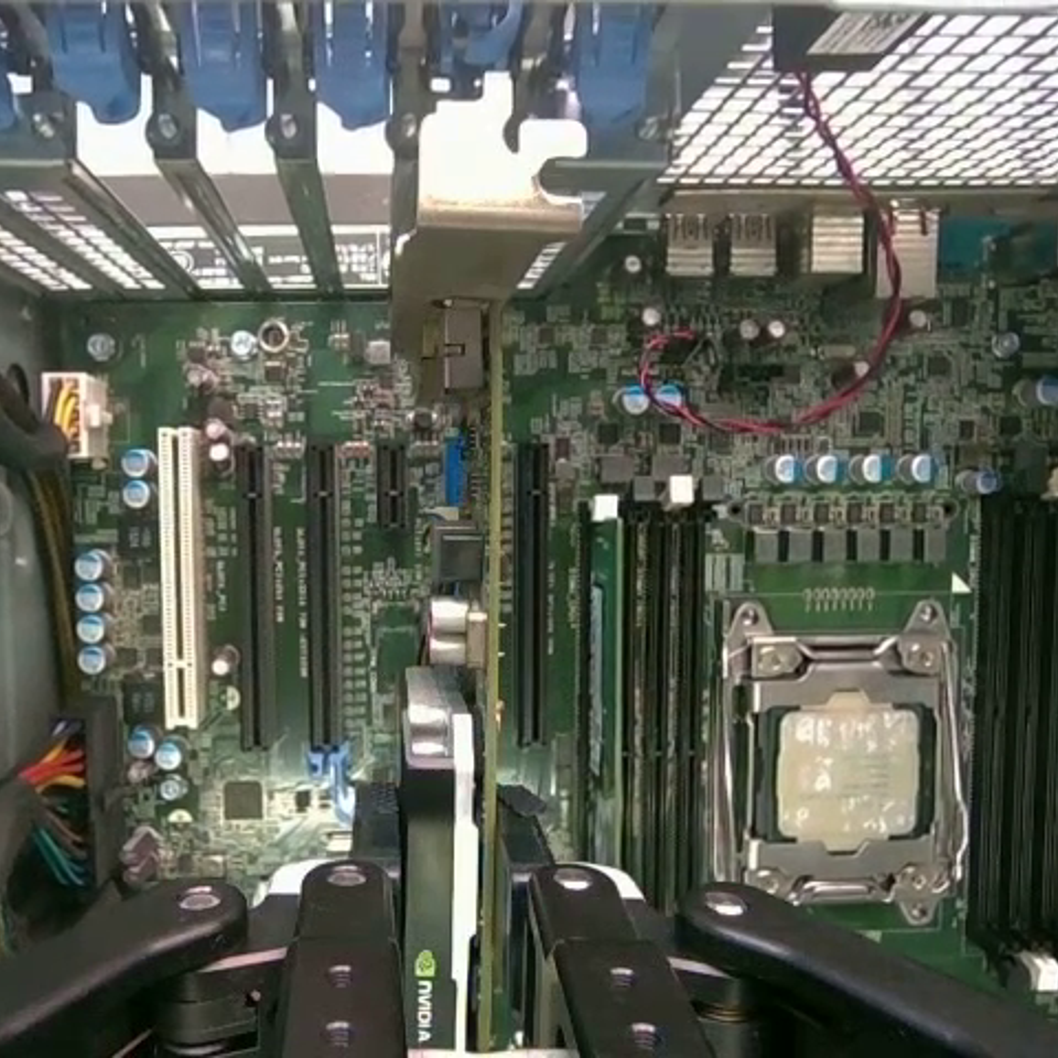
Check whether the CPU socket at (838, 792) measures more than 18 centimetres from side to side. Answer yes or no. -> no
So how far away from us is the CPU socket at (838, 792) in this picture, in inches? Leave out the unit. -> 10.2
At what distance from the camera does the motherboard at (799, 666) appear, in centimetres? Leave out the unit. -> 26.0
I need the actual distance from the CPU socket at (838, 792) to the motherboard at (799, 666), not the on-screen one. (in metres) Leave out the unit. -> 0.040
